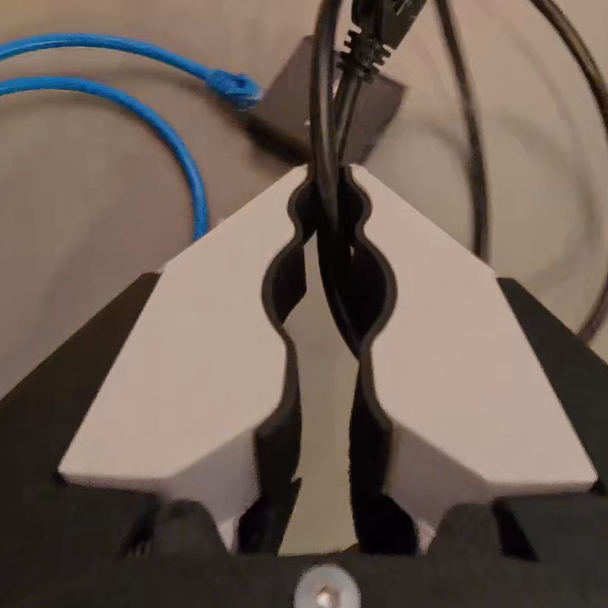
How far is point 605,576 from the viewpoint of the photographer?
59mm

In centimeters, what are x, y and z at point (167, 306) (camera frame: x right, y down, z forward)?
(-2.2, 0.0, 9.0)

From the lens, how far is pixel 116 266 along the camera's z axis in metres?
0.244

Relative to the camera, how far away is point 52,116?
253mm

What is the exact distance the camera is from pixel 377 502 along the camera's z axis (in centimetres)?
22.6

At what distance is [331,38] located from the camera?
12.8 centimetres

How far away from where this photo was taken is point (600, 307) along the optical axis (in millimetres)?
225

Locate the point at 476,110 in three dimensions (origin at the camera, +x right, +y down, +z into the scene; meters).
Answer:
(0.079, -0.089, 0.238)

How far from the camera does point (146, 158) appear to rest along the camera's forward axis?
9.76 inches

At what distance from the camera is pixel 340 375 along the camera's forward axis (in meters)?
0.233

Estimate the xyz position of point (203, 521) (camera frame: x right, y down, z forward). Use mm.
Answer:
(-11, 22, 63)

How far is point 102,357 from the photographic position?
0.082 metres
